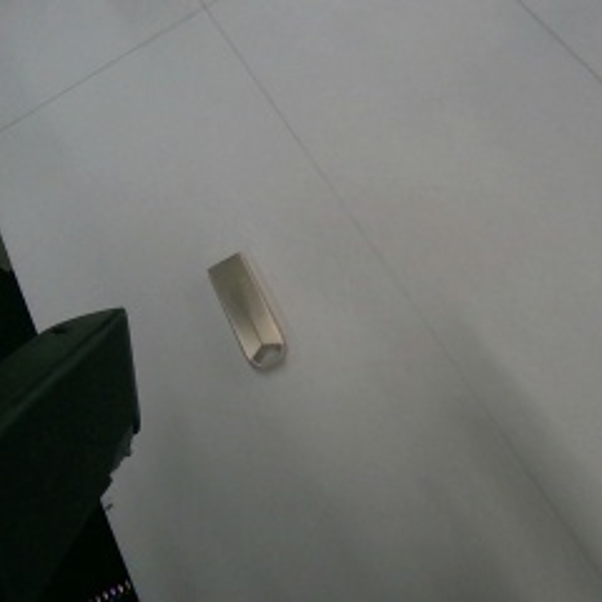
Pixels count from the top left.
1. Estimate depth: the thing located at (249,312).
approx. 166 millimeters
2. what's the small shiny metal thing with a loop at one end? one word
USB
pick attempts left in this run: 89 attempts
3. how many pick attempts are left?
89 attempts
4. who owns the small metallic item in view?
Can't tell who owns it from the photo.
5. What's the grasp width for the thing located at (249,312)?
approx. 13 millimeters
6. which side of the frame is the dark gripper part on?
left side
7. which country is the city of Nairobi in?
Kenya
